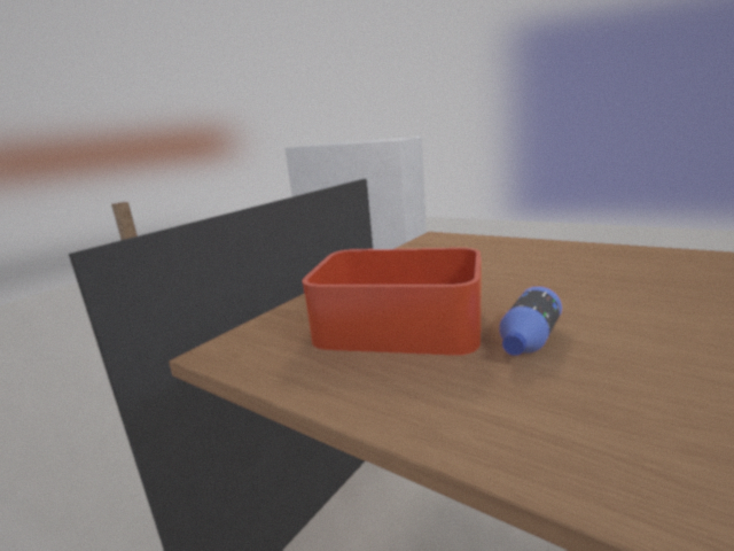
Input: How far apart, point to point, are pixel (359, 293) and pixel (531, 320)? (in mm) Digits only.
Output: 251
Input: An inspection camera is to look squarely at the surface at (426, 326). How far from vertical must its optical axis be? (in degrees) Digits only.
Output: 90
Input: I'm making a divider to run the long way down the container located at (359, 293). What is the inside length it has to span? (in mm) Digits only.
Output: 266
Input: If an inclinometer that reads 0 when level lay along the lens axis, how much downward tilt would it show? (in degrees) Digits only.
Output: 19
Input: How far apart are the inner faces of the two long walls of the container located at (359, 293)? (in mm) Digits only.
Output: 186
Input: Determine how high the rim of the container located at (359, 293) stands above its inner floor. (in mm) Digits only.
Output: 104
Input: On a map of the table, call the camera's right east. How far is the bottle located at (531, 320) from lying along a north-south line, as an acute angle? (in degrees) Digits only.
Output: 35
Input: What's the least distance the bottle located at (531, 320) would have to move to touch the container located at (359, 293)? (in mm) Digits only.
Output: 29
